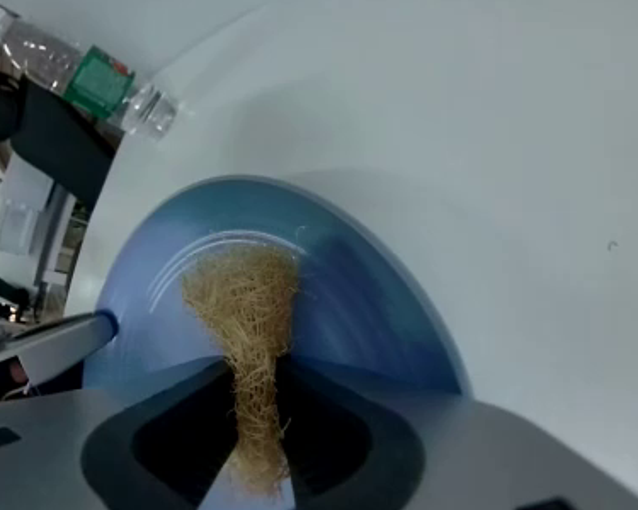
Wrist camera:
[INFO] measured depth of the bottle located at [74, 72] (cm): 13
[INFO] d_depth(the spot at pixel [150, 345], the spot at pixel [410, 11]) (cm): 4
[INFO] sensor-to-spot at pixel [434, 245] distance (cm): 10
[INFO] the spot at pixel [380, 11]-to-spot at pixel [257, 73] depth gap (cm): 5
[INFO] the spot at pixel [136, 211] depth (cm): 23
